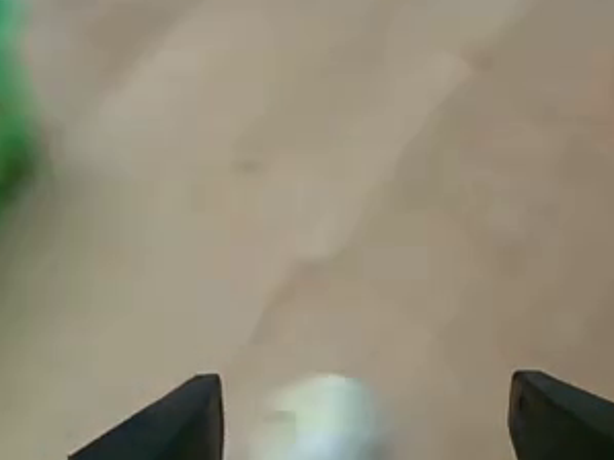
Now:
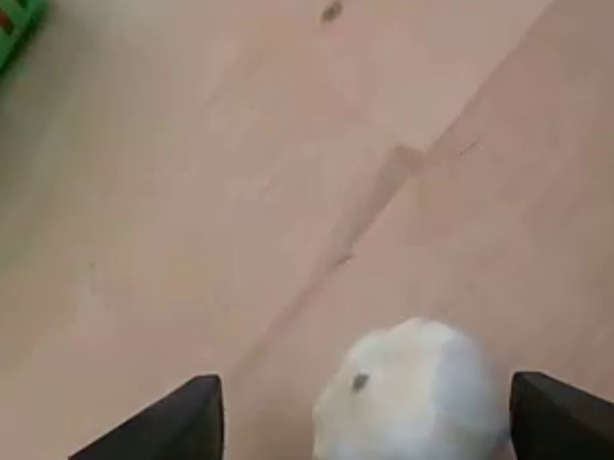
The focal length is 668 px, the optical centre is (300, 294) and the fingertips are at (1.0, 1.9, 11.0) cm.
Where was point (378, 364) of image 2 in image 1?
[299, 403]
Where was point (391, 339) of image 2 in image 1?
[305, 388]
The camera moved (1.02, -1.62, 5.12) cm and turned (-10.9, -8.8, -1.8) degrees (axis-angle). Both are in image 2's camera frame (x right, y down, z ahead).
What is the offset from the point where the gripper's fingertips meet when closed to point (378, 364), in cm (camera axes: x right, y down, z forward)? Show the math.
Match in image 1: (299, 403)
Lens distortion: small
Without the rotation = (299, 403) rotated by (10.9, 8.8, 1.8) degrees = (401, 277)
Disparity in y = 277 - 364 = -87 px
Pixels from centre = 277 - 294 = -17 px
Depth = (focal length * move down - pixels from centre * move ahead) / disparity = (668 * (-1.62) - (-17) * 5.12) / (-87) = (-1082.16 - (-87.04)) / (-87) = -995.12 / (-87) = 11.4 cm
Right of the camera = (x - centre x) * depth / focal length = (378 - 300) * 11.4 / 668 = 1.3 cm
Down from the camera = (y - centre y) * depth / focal length = (364 - 294) * 11.4 / 668 = 1.2 cm
From the fingertips = (right, down, depth) - fingertips = (1.3, 1.2, 11.4) - (1.0, 1.9, 11.0) = (0.3, -0.7, 0.4) cm
Is that point where the fingertips would close? maybe
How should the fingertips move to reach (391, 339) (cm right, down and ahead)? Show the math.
Match in image 1: (305, 388)
Lens distortion: small
Without the rotation = (305, 388) rotated by (10.9, 8.8, 1.8) degrees = (407, 262)
Disparity in y = 262 - 339 = -77 px
Pixels from centre = 262 - 294 = -32 px
Depth = (focal length * move down - pixels from centre * move ahead) / disparity = (668 * (-1.62) - (-32) * 5.12) / (-77) = (-1082.16 - (-163.84)) / (-77) = -918.32 / (-77) = 11.9 cm
Right of the camera = (x - centre x) * depth / focal length = (391 - 300) * 11.9 / 668 = 1.6 cm
Down from the camera = (y - centre y) * depth / focal length = (339 - 294) * 11.9 / 668 = 0.8 cm
From the fingertips = (right, down, depth) - fingertips = (1.6, 0.8, 11.9) - (1.0, 1.9, 11.0) = (0.6, -1.1, 0.9) cm
Is that point where the fingertips would close? maybe
